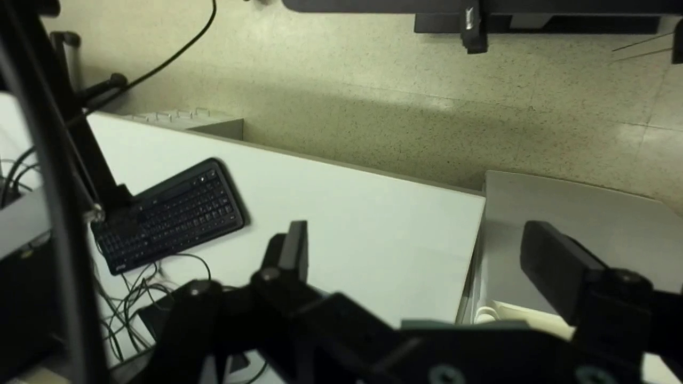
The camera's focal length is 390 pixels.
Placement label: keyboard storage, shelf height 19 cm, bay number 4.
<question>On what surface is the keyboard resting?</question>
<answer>A white tabletop</answer>
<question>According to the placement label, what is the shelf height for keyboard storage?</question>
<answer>19 cm</answer>
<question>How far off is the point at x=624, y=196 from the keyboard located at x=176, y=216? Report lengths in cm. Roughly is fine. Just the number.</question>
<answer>126</answer>
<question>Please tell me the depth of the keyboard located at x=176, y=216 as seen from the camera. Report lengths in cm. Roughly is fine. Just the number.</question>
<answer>90</answer>
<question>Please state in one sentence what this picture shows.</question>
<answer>The picture shows a view past dark gripper parts of a white table holding a black keyboard and tangled cables, with a pale speckled floor beyond it.</answer>
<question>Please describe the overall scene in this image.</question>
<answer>A white tabletop extends across the scene, with a black keyboard and a tangle of dark cables towards its left side. Dark gripper parts occupy the foreground along the bottom, and a grey, flat-topped object stands to the right of the table. Beyond the table is a pale, speckled floor with a dark object along the top edge of the view.</answer>
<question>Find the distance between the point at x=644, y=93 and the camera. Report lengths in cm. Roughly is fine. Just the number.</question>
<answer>115</answer>
